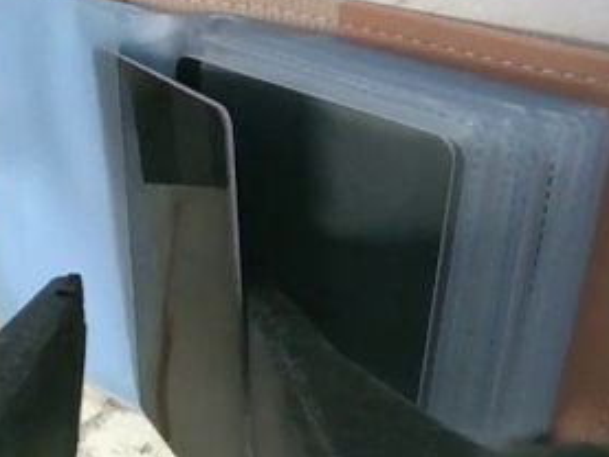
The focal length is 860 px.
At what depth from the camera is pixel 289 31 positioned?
0.472 ft

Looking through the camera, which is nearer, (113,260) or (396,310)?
(396,310)

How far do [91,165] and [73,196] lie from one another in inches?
0.43

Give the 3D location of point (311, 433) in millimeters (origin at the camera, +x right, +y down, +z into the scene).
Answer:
(0, 19, 83)

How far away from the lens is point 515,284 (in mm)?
120

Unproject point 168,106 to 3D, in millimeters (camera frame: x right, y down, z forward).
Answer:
(-22, -20, 138)

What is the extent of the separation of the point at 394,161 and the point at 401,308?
0.02 meters

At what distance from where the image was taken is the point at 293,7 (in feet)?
0.48

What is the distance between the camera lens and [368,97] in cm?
11.9

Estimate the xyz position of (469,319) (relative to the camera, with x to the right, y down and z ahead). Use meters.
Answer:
(0.022, 0.012, 0.122)

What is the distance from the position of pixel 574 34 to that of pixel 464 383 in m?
0.05

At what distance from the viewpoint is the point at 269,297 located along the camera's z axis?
131 mm

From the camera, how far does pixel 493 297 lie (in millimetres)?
121

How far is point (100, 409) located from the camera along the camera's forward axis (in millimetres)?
225

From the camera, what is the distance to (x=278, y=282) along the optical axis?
13.9cm

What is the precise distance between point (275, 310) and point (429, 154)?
31mm

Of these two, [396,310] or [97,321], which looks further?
[97,321]

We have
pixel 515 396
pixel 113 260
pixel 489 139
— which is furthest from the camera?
pixel 113 260

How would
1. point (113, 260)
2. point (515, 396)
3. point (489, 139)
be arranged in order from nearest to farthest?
point (489, 139) < point (515, 396) < point (113, 260)

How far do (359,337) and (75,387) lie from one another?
0.143 ft

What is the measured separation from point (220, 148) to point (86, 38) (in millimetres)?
48

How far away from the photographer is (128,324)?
0.589 feet
